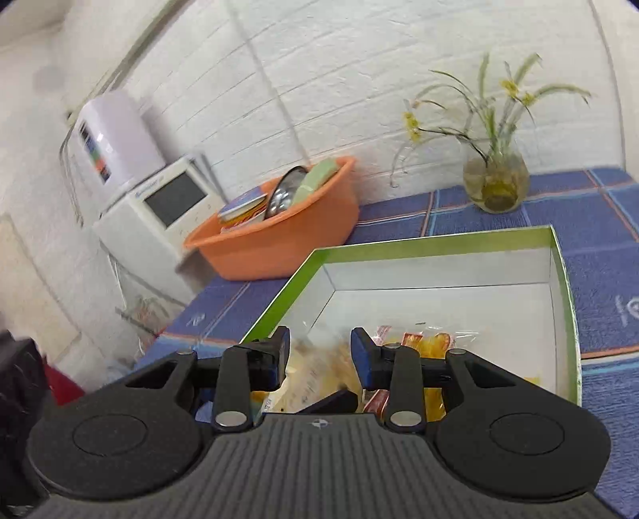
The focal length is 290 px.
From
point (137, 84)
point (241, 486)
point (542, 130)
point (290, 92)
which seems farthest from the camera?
point (137, 84)

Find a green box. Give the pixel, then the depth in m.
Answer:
[399, 242], 0.303 m

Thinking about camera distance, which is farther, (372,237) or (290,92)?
(290,92)

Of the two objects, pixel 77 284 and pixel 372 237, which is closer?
pixel 372 237

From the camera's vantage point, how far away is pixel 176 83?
608 mm

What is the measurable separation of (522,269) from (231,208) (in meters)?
0.48

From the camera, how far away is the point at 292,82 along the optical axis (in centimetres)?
51.7

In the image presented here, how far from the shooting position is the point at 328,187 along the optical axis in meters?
0.41

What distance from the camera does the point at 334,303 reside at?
377 millimetres

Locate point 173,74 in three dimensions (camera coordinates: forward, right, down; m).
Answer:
(0.593, -0.381, -0.477)

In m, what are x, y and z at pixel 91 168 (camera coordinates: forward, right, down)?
(0.618, -0.635, -0.251)

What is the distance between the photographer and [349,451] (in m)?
0.05

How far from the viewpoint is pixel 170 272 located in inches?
27.07

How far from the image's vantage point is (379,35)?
0.40 m

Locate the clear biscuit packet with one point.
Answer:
(316, 375)

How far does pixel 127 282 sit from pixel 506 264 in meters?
1.07

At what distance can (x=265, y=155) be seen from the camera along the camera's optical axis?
0.65m

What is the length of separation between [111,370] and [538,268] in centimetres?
89.3

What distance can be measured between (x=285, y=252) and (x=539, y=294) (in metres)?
0.34

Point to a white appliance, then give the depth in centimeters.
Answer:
[160, 208], 62.9 centimeters

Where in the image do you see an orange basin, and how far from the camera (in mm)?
(280, 240), 417 mm
